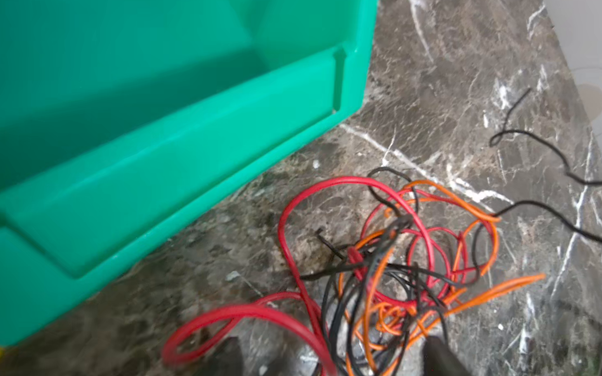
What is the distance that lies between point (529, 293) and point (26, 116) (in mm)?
299

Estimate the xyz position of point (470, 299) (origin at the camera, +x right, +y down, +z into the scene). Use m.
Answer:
(0.111, 0.068, 0.167)

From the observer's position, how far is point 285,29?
0.376ft

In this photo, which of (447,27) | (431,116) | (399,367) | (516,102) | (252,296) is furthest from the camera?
(516,102)

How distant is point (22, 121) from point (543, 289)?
12.77 inches

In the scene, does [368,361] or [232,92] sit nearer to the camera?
[232,92]

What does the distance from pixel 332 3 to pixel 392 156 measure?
0.090 meters

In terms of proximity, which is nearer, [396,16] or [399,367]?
[399,367]

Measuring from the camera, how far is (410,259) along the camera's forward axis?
151mm

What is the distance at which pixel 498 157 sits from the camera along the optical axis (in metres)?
0.214

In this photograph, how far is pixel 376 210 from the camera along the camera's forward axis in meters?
0.147

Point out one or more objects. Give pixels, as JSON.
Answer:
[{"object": "cables", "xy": [385, 274]}]

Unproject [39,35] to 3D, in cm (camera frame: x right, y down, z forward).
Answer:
(-8.1, -4.5, 9.8)

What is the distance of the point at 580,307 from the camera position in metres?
0.232

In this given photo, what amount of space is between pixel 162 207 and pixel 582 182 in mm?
421

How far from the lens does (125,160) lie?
0.062 meters

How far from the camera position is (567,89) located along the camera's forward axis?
31.6cm

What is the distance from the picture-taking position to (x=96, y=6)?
10.7 cm
